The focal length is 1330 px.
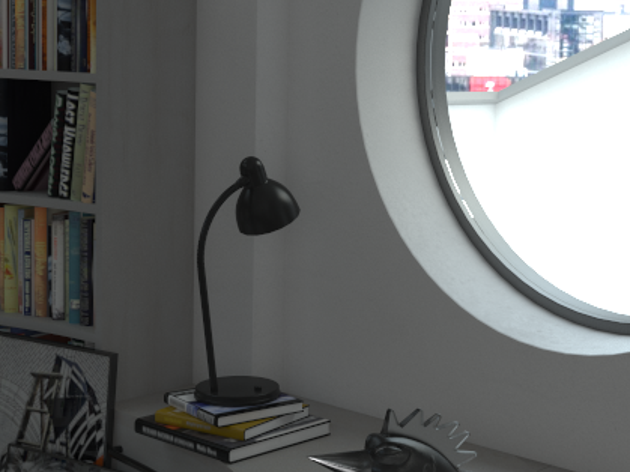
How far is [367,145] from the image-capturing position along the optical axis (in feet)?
12.6

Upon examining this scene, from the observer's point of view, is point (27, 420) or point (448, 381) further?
point (27, 420)

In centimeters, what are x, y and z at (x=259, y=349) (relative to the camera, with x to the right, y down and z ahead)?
(-16, 34, 409)

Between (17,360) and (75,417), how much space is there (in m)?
0.28

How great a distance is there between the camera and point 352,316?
3.94m

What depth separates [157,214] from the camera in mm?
4102

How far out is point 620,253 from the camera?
910 inches

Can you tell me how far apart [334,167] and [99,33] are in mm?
768

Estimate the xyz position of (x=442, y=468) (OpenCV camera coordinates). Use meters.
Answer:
(0.25, 0.45, 2.59)

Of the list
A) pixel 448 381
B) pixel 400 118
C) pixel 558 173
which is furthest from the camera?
pixel 558 173

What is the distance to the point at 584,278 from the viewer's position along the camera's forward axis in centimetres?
2251

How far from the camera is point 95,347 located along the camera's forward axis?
4.04 m

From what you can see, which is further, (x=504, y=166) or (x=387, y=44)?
(x=504, y=166)

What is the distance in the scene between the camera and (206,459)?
360 cm

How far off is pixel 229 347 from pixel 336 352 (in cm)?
35

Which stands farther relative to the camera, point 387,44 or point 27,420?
point 27,420

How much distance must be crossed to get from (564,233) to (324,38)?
20040mm

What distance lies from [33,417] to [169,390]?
0.40 m

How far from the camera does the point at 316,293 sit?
404cm

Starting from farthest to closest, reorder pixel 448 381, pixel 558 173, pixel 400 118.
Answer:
1. pixel 558 173
2. pixel 400 118
3. pixel 448 381

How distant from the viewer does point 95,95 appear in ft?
12.9

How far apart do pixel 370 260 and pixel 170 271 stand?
670mm

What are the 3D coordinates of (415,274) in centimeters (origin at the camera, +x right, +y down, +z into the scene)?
(28, 11, 374)
